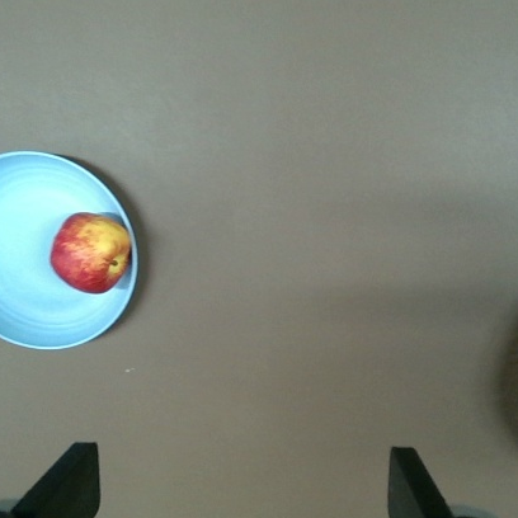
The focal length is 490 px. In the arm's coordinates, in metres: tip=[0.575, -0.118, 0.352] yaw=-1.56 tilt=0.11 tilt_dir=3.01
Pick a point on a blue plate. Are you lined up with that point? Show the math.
Blue plate: pixel (1, 216)
Going straight down, the gripper lands at: (271, 280)
Offset right in the picture ≈ -0.271 m
Offset up in the picture ≈ 0.073 m
Picture right, in the arm's axes = (cos(yaw), sin(yaw)) = (cos(-1.56), sin(-1.56)) = (0.011, -1.000)
Picture up, in the arm's axes = (-sin(yaw), cos(yaw)) = (1.000, 0.011)
Move = offset right * picture right + offset up * picture up = -0.271 * (0.011, -1.000) + 0.073 * (1.000, 0.011) = (0.070, 0.272) m
Goal = tip + move = (0.575, -0.118) + (0.070, 0.272) = (0.645, 0.154) m
Distance to move = sqrt(0.070^2 + 0.272^2) = 0.281 m
Lined up (within 0.02 m)? 0.281 >= 0.02, so no
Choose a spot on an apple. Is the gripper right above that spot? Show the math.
Apple: pixel (89, 258)
Going straight down, the gripper lands at: (271, 280)
Offset right in the picture ≈ -0.162 m
Offset up in the picture ≈ 0.036 m
Picture right, in the arm's axes = (cos(yaw), sin(yaw)) = (cos(-1.56), sin(-1.56)) = (0.011, -1.000)
Picture up, in the arm's axes = (-sin(yaw), cos(yaw)) = (1.000, 0.011)
Move = offset right * picture right + offset up * picture up = -0.162 * (0.011, -1.000) + 0.036 * (1.000, 0.011) = (0.034, 0.162) m
Goal = tip + move = (0.575, -0.118) + (0.034, 0.162) = (0.609, 0.044) m
Distance to move = sqrt(0.034^2 + 0.162^2) = 0.166 m
Lined up (within 0.02 m)? 0.166 >= 0.02, so no
